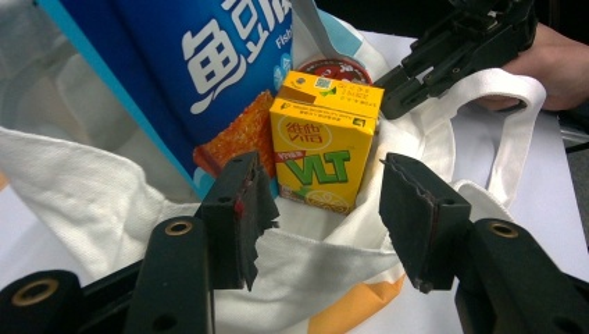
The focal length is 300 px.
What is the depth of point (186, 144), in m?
0.17
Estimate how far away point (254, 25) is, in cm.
18.1
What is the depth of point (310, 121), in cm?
17.9
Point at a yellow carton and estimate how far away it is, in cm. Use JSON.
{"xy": [324, 110], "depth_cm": 18.0}
